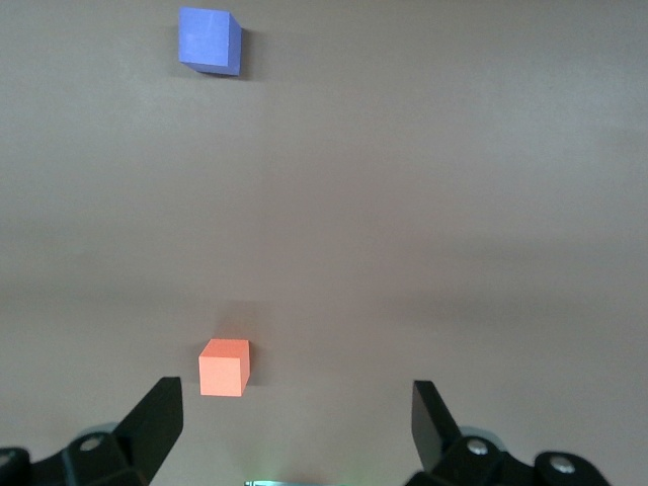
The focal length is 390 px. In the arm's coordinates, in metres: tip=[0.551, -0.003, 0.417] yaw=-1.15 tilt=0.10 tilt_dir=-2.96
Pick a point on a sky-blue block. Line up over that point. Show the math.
Sky-blue block: pixel (210, 32)
Going straight down, the gripper lands at: (322, 224)
Gap right in the image ~ -0.128 m
Gap up in the image ~ 0.242 m
Image right, in the arm's axes = (cos(yaw), sin(yaw)) = (cos(-1.15), sin(-1.15)) = (0.408, -0.913)
Image up, in the arm's axes = (-sin(yaw), cos(yaw)) = (0.913, 0.408)
Move = gap right * image right + gap up * image up = -0.128 * (0.408, -0.913) + 0.242 * (0.913, 0.408) = (0.169, 0.216) m
Target = tip + move = (0.551, -0.003) + (0.169, 0.216) = (0.720, 0.213) m
Distance to move = sqrt(0.169**2 + 0.216**2) = 0.274 m
Lined up already (within 0.02 m)? 0.274 >= 0.02, so no
